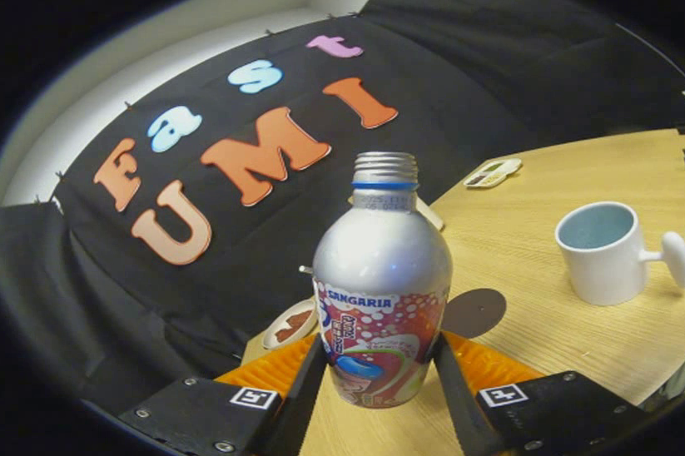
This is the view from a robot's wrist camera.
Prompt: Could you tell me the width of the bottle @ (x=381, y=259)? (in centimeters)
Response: 5.5 centimeters

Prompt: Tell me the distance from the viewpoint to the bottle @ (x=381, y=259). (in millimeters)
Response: 95 millimeters

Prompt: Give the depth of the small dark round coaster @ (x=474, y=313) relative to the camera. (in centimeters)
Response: 26.1 centimeters

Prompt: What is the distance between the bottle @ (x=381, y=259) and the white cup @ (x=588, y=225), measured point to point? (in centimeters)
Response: 20.6 centimeters

